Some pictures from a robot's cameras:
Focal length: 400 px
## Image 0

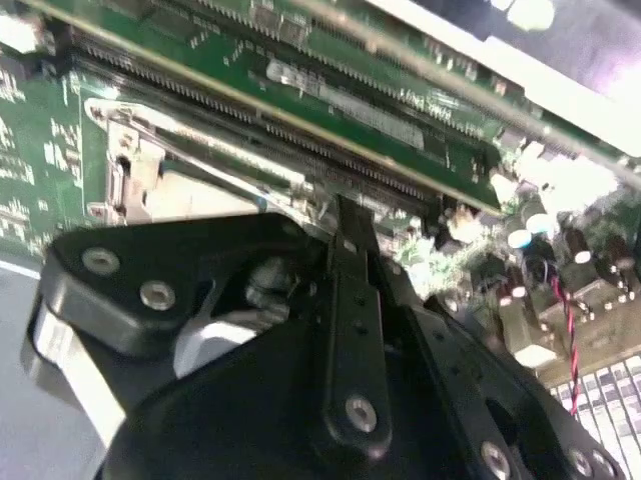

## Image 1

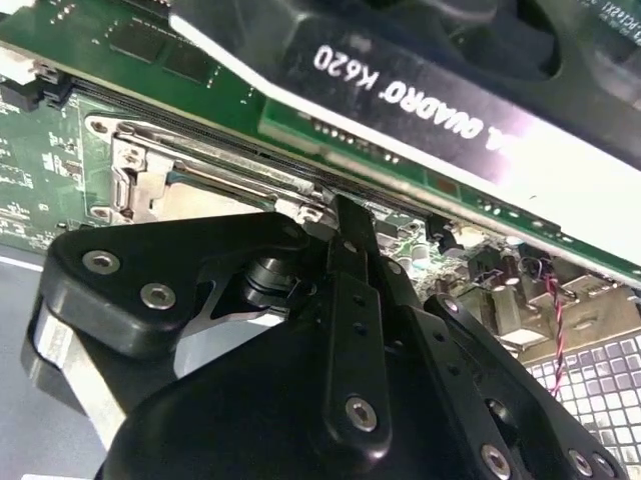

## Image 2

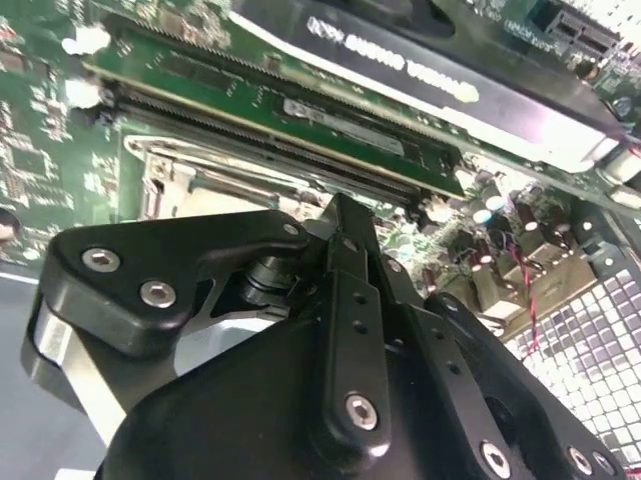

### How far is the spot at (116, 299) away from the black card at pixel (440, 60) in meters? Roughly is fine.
0.07

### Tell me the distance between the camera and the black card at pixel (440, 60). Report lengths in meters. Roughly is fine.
0.08

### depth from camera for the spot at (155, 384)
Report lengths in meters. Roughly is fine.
0.07

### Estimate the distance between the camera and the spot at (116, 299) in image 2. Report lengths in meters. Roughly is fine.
0.07

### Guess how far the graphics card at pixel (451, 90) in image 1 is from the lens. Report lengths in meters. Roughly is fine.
0.04

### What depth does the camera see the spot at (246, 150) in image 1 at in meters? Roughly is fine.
0.14

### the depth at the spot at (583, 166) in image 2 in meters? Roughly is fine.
0.09

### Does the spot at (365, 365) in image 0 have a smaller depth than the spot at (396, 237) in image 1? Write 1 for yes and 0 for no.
1

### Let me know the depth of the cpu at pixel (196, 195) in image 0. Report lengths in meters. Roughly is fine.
0.16

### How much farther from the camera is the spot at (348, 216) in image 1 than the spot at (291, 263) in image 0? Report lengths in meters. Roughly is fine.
0.03

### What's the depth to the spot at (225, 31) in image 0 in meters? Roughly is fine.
0.11

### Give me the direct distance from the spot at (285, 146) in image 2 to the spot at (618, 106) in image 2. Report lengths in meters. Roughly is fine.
0.13

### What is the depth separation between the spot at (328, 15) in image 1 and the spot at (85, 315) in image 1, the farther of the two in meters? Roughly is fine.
0.03

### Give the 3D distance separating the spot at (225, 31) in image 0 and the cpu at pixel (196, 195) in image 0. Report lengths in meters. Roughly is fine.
0.07

